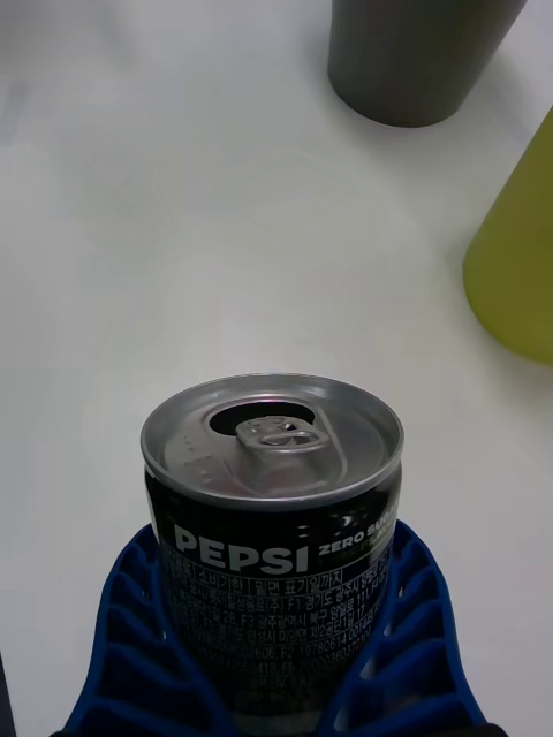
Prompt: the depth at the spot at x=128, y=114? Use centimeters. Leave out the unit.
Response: 44

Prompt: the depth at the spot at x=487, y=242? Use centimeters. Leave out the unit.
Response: 36

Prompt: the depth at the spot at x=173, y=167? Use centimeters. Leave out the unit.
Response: 42

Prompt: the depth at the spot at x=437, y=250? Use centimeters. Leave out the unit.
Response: 41

